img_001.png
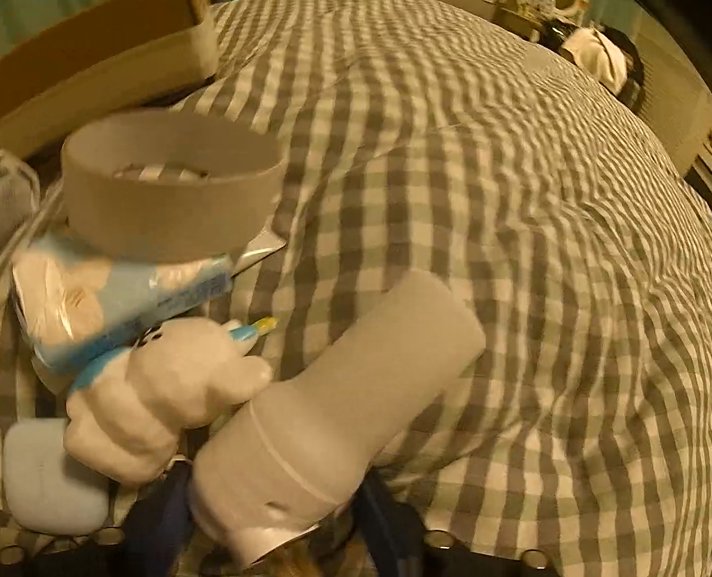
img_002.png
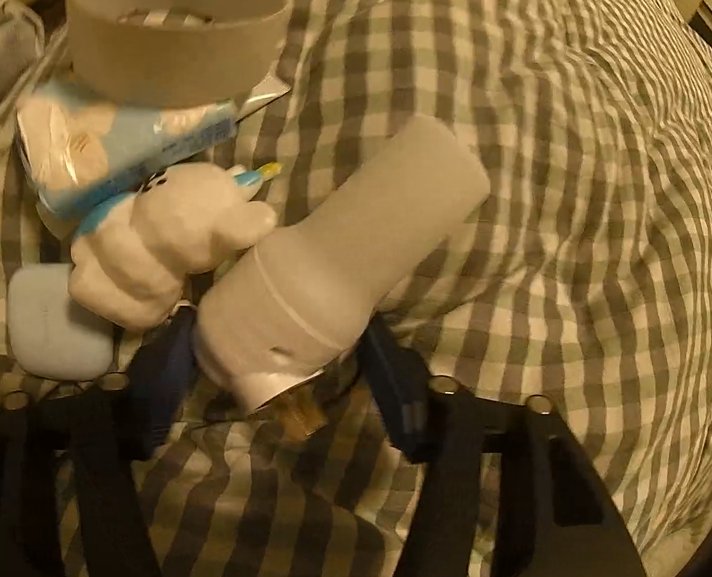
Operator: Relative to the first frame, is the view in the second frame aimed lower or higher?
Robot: Lower.
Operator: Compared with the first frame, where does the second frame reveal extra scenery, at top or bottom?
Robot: Bottom.
